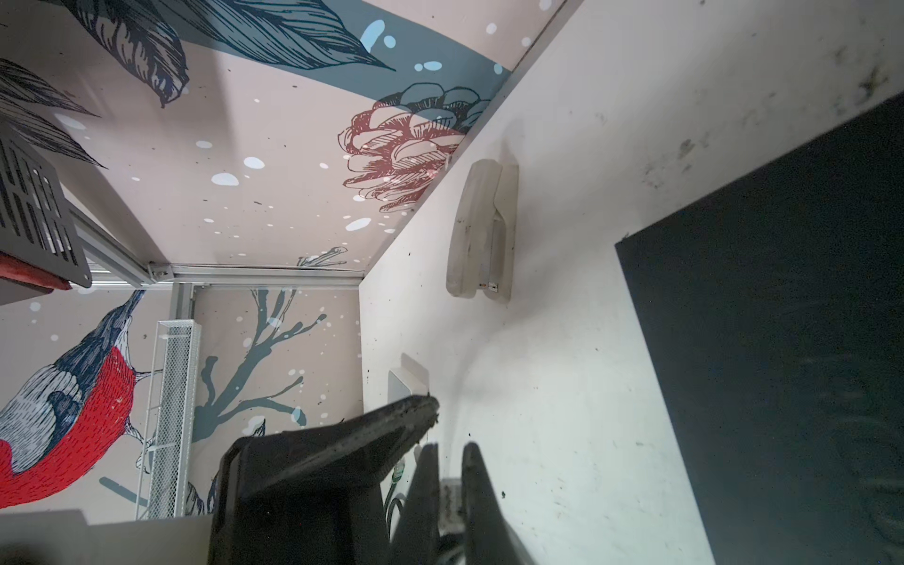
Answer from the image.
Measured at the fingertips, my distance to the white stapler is 166 millimetres.
